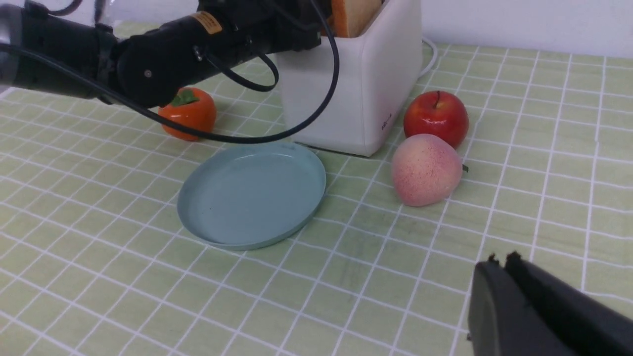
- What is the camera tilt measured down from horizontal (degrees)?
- Approx. 42°
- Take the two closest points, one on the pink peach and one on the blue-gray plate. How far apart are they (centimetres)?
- Approx. 9.0 cm
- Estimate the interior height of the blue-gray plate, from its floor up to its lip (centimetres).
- Approx. 1.4 cm
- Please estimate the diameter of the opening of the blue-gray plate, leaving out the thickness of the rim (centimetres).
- Approx. 17.6 cm
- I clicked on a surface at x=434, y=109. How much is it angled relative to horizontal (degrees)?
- Approx. 18°
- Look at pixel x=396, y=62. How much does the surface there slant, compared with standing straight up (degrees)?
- Approx. 0°
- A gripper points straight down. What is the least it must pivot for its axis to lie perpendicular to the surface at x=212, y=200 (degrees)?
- Approx. 4°
